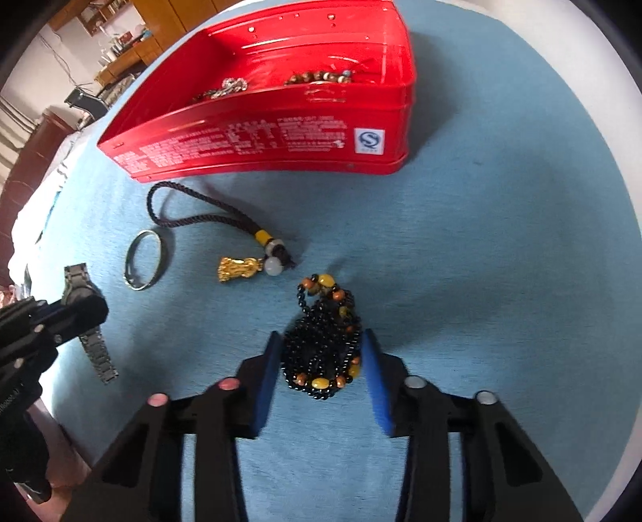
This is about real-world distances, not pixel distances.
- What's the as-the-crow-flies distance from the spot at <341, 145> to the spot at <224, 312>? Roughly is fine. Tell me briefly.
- I'd say 12 cm.
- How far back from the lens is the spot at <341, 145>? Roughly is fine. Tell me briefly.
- Around 12 cm.
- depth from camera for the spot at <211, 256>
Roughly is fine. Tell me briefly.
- Its depth is about 15 cm.
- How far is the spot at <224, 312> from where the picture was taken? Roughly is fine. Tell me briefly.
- Maybe 13 cm.
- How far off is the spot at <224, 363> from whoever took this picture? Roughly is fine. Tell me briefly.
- I'd estimate 13 cm.
